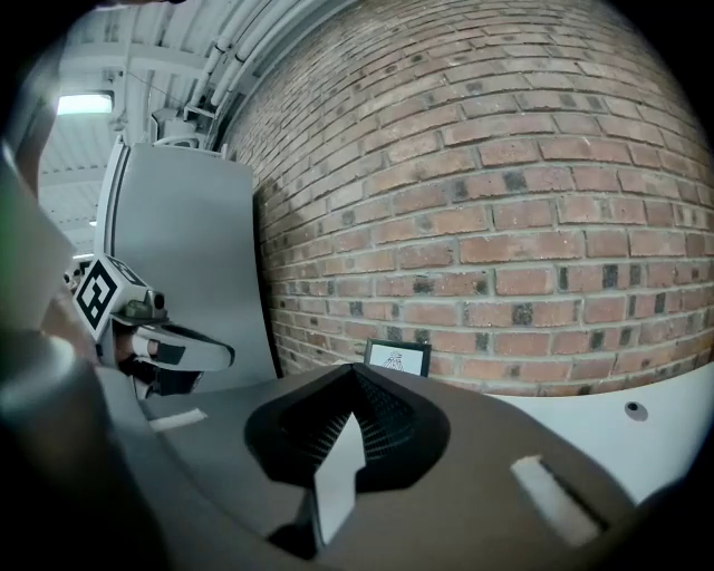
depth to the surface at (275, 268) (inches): 25.5
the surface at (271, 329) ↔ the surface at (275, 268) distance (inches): 12.2
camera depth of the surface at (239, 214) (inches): 21.3
